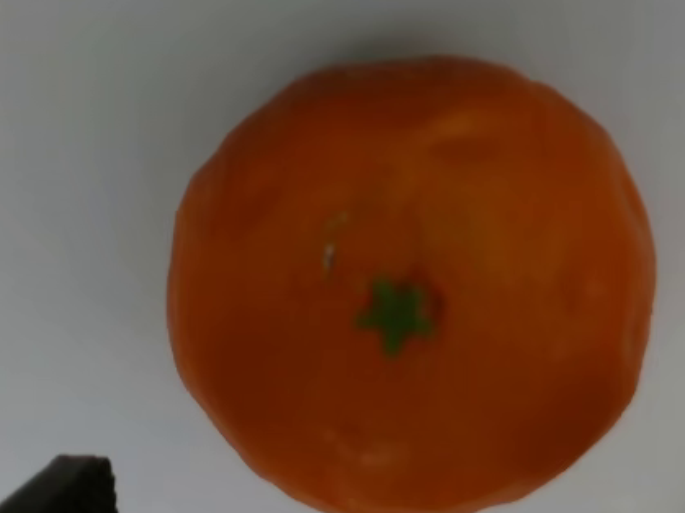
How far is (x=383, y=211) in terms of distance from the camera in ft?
0.47

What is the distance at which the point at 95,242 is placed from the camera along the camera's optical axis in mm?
194

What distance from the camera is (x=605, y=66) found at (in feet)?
0.59

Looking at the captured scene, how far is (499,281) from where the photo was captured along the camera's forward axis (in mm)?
141

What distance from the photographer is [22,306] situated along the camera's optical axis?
0.648ft

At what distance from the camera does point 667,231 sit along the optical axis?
185mm

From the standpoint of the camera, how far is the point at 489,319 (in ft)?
0.46

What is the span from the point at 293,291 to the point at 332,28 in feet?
0.20

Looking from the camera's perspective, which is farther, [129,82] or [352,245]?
[129,82]

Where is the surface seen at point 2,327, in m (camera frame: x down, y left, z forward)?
(0.014, 0.066, 0.198)

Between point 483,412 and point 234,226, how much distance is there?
0.05 meters

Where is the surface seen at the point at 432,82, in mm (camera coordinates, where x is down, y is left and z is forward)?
(-26, -14, 149)

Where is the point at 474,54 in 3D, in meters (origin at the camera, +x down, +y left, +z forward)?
(-0.037, -0.025, 0.183)

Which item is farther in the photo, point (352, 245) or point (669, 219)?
point (669, 219)

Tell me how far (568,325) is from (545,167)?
0.91 inches

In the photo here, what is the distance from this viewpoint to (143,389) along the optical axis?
198 millimetres

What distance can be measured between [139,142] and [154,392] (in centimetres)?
4.9

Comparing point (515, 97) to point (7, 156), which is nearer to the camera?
point (515, 97)

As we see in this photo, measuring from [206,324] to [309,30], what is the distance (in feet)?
0.21

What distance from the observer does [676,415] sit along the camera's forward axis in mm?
190

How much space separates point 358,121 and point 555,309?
0.131ft
